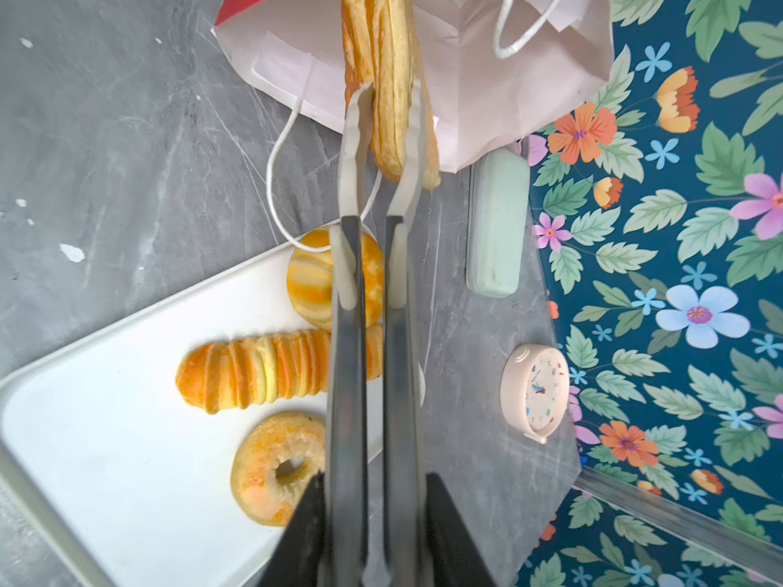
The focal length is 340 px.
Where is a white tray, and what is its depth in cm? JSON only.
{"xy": [99, 450], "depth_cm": 23.3}
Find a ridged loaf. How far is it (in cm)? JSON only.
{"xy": [252, 371], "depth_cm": 26.1}
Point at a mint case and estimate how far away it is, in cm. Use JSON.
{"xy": [496, 222], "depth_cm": 41.1}
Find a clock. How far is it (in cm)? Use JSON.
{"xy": [535, 392], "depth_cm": 49.7}
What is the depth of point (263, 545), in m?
0.30
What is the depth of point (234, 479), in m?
0.26
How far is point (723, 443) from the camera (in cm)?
48.9
